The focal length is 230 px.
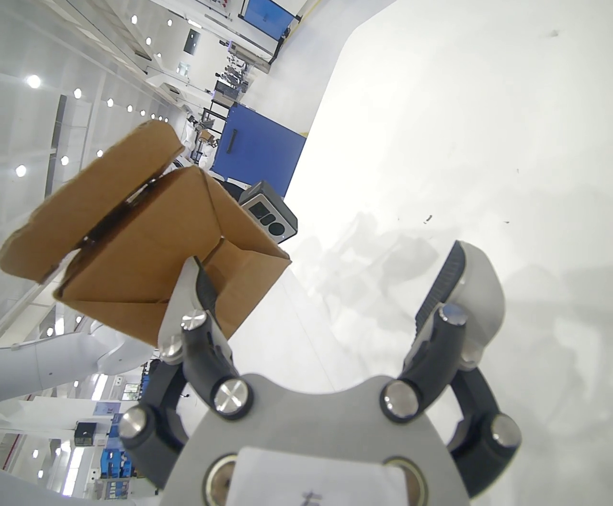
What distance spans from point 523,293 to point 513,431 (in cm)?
15.6

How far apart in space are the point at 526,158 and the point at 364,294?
215 mm

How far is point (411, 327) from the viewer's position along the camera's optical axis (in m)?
0.244

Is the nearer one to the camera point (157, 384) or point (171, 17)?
point (157, 384)

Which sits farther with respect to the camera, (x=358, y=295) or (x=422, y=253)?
(x=358, y=295)

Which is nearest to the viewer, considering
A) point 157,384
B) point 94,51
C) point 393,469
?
point 393,469

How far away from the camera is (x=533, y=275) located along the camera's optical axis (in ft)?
0.564

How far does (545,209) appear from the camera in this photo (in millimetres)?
175

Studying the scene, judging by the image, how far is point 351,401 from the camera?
0.055 meters

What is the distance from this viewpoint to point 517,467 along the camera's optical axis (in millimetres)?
147

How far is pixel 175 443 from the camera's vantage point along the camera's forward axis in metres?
0.060

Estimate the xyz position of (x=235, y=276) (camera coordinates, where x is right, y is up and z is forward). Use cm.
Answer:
(-4.9, -2.0, 14.5)

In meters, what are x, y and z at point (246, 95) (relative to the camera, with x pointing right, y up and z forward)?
(-1.559, 3.467, 5.194)

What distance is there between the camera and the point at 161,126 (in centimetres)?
10.6

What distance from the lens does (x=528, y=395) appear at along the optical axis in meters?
0.155

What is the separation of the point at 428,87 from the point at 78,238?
39.4 centimetres

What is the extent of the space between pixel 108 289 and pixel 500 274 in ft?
0.876

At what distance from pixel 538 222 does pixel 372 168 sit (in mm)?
226

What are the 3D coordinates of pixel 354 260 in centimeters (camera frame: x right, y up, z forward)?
(6.0, -2.3, 34.3)

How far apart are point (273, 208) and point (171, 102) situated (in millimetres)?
7010

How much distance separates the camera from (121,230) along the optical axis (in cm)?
10.4

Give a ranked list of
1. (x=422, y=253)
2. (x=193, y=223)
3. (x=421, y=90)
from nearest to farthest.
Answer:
(x=193, y=223) → (x=422, y=253) → (x=421, y=90)
